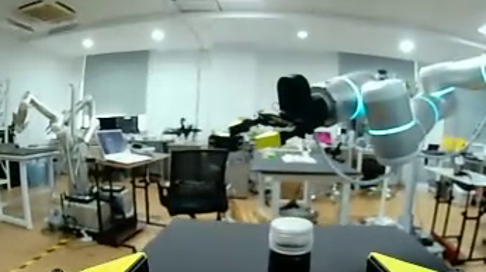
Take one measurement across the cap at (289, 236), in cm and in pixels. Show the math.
Real size: about 3.8 cm
Edge pixels: (270, 236), (312, 236)
Apparent size = 312 - 270 = 42 px
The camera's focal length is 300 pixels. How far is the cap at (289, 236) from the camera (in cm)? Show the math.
Distance = focal length * real size / apparent size = 300 * 3.8 / 42 = 27.1 cm
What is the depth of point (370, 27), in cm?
307.6
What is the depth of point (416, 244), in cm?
66.2
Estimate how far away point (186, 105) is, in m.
4.141
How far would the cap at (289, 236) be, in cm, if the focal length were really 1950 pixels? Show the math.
Distance = focal length * real size / apparent size = 1950 * 3.8 / 42 = 176.4 cm
